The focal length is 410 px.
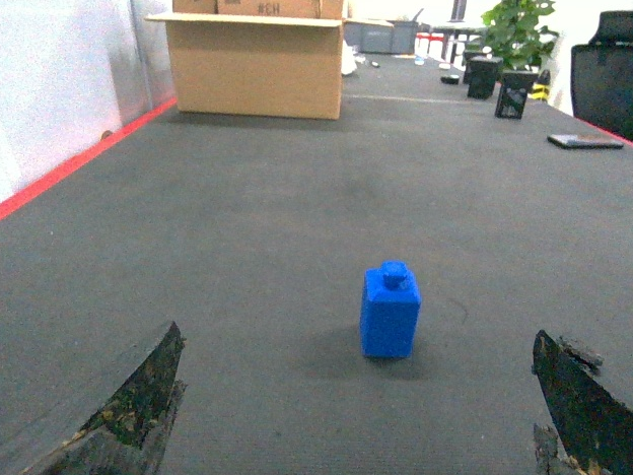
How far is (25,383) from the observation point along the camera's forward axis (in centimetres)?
35.0

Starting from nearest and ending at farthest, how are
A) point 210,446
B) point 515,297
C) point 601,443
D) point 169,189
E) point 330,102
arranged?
point 601,443, point 210,446, point 515,297, point 169,189, point 330,102

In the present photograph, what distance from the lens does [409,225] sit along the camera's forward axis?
2.027 feet

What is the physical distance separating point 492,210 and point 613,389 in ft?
2.14

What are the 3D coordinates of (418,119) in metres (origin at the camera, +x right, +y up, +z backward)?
(0.296, 0.344, -1.197)

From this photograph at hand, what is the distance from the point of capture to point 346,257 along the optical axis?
0.53 meters

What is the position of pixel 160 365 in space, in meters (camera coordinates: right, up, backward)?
(-0.033, -0.028, -0.088)

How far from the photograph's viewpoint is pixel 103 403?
0.07m

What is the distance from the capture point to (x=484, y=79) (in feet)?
4.88

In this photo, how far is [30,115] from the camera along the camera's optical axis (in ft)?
2.38

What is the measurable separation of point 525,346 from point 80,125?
2.969 feet

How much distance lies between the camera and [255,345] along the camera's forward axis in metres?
0.39

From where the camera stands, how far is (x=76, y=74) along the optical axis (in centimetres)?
85.1

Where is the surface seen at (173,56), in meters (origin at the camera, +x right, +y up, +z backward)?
(-0.368, 0.469, -1.081)

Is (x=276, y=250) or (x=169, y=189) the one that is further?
(x=169, y=189)

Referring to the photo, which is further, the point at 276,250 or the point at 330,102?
the point at 330,102

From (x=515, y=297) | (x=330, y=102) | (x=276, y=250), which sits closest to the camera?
(x=515, y=297)

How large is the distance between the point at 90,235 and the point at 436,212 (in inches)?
20.22

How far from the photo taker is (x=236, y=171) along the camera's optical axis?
0.80m

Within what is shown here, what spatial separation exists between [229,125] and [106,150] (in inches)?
12.24

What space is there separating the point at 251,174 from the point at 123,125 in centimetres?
46.5

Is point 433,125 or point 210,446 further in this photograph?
point 433,125

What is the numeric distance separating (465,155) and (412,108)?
0.47 m
